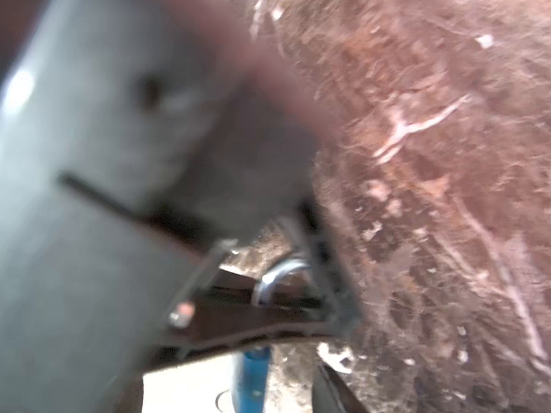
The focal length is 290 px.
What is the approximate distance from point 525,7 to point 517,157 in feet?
0.330

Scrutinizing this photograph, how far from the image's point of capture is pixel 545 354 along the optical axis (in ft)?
0.611

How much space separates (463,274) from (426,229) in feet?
0.100

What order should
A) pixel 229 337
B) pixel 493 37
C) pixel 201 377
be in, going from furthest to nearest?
pixel 493 37
pixel 201 377
pixel 229 337

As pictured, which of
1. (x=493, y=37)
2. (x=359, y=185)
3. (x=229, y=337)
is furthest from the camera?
(x=493, y=37)

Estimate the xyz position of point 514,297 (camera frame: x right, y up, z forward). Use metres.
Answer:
(0.134, -0.049, 0.192)

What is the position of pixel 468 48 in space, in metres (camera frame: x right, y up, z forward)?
(0.126, 0.099, 0.225)

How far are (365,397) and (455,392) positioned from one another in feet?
0.159

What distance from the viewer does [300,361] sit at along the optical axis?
0.178 meters

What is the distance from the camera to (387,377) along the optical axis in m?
0.179

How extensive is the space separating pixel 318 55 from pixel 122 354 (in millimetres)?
230

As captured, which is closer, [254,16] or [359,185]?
[359,185]

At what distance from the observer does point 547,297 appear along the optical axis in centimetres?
19.3

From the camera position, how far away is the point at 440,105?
8.49 inches

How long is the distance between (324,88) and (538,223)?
0.488 feet

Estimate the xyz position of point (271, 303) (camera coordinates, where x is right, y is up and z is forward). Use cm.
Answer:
(-0.2, -3.2, 10.4)

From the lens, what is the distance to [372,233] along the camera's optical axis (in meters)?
0.196

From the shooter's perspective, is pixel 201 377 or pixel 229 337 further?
pixel 201 377

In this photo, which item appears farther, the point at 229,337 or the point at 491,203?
the point at 491,203

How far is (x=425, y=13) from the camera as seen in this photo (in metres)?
0.230

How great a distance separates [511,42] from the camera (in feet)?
0.743

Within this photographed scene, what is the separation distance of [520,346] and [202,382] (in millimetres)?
182

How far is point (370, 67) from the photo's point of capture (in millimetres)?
220
